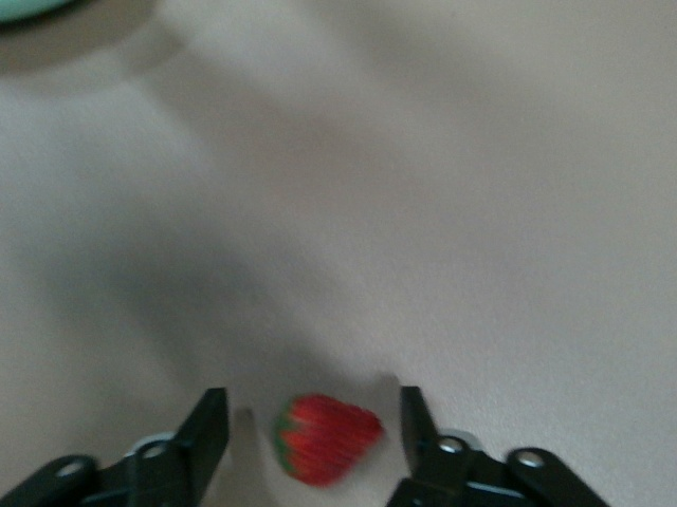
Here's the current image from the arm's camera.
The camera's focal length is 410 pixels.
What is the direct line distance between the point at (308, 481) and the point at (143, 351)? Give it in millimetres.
85
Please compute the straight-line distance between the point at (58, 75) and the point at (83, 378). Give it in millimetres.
157
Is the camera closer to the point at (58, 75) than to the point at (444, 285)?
no
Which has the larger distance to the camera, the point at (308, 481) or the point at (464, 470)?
point at (308, 481)
